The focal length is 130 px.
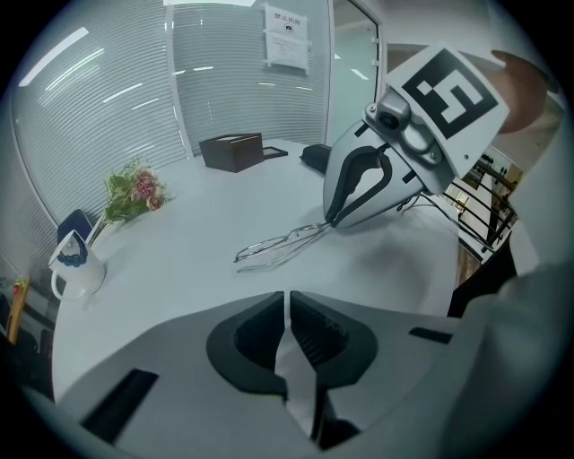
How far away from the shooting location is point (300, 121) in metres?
0.869

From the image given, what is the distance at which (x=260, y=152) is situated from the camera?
41.1cm

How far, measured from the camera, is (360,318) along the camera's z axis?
0.056m

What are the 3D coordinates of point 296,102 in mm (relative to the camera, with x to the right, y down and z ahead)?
(69, -894, 759)

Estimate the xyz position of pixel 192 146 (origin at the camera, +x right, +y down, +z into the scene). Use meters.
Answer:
(-0.522, -0.451, 0.593)

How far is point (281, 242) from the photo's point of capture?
0.178 meters

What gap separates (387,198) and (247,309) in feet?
0.492

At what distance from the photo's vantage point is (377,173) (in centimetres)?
35.9

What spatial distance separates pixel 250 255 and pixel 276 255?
1.29 inches

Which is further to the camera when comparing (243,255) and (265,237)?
(265,237)

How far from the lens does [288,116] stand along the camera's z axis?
0.800 metres

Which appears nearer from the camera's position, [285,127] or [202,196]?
[202,196]

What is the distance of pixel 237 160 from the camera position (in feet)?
1.158

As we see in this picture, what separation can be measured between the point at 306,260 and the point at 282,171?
28.6 centimetres

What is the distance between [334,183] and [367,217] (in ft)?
0.167

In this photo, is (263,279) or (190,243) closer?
(263,279)

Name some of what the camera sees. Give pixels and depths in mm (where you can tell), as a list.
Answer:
- glasses (277, 246)
- brown box (232, 151): 327 mm

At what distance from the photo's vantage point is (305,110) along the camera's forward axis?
830 millimetres
